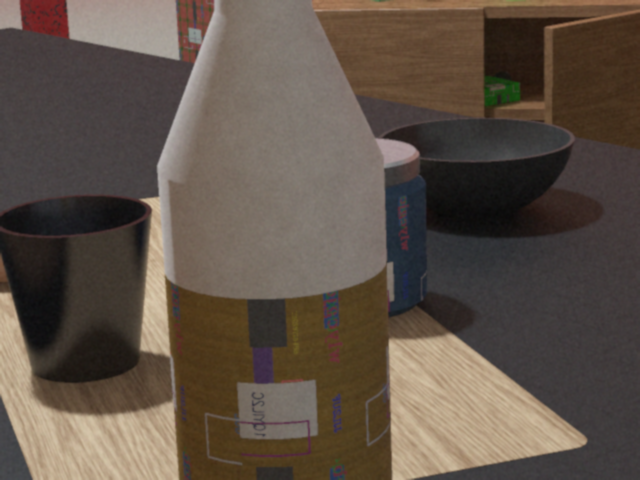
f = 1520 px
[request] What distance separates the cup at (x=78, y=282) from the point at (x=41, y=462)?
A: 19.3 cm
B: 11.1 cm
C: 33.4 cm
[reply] B: 11.1 cm
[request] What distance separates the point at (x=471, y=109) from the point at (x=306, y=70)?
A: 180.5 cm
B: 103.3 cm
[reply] A: 180.5 cm
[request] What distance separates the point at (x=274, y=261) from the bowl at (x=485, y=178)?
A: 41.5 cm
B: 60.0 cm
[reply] B: 60.0 cm
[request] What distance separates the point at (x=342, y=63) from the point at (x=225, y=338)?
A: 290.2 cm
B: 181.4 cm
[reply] B: 181.4 cm
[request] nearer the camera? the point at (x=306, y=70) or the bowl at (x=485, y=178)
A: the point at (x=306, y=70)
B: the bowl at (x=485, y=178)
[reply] A: the point at (x=306, y=70)
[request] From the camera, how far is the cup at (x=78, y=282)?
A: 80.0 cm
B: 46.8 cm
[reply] A: 80.0 cm
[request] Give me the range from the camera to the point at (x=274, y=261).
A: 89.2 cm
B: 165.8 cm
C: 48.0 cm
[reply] C: 48.0 cm
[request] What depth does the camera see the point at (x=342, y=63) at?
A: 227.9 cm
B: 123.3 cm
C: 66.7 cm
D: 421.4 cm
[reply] A: 227.9 cm
